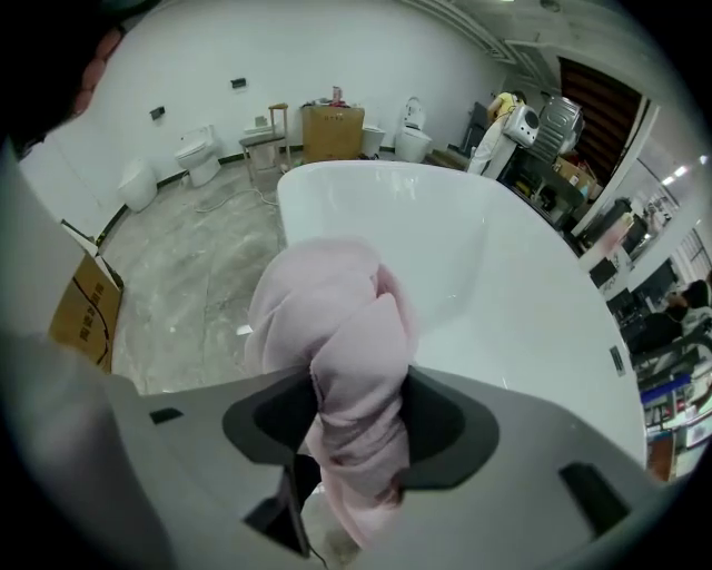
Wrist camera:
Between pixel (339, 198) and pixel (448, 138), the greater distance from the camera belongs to pixel (448, 138).
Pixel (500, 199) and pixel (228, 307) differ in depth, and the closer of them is pixel (500, 199).
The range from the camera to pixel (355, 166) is 28.4 centimeters.
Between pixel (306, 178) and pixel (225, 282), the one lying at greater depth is pixel (225, 282).
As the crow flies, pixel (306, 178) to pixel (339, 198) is 7.3 centimeters.
